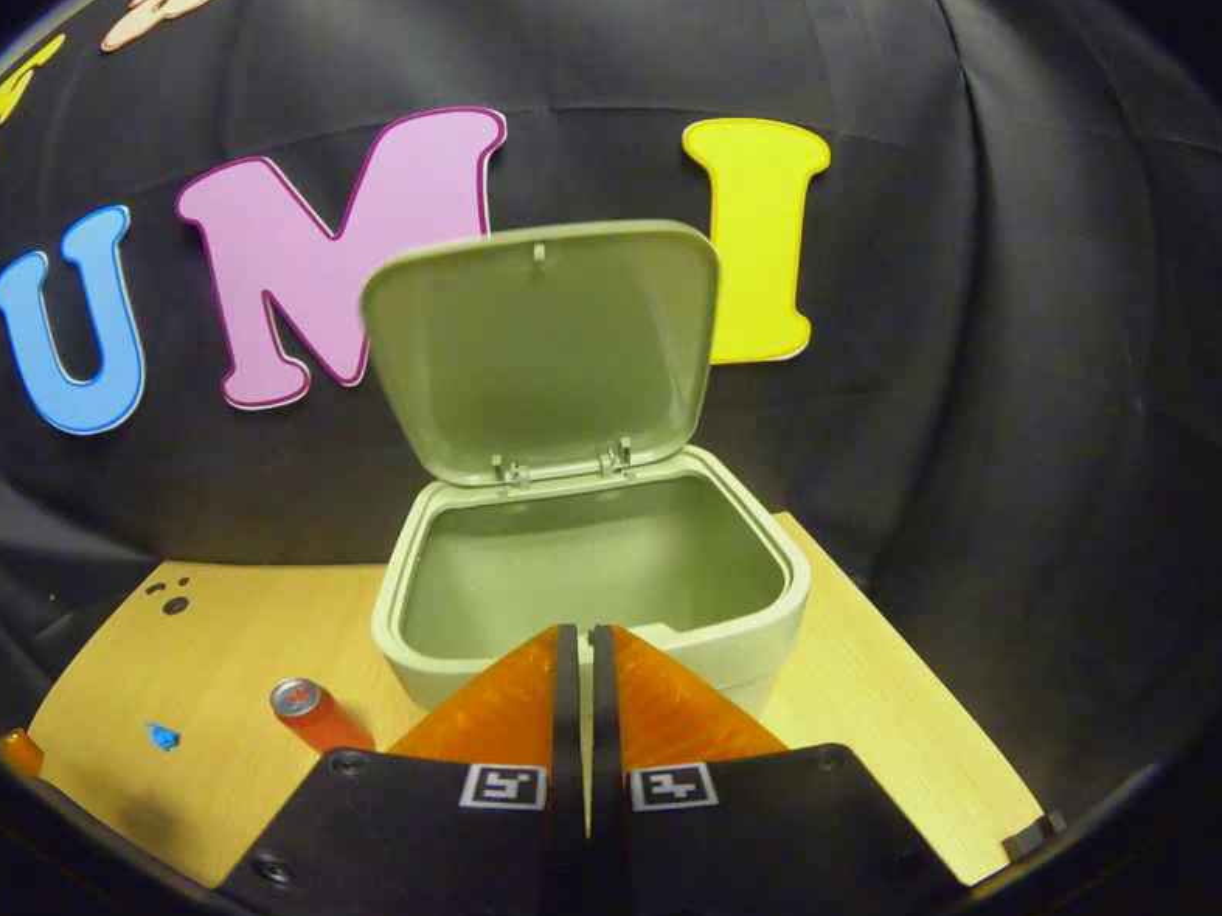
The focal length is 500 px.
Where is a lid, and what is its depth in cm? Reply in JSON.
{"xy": [544, 348], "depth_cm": 28.3}
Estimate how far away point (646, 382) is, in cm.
30.9
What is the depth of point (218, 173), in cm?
34.0
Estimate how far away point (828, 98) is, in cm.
38.6
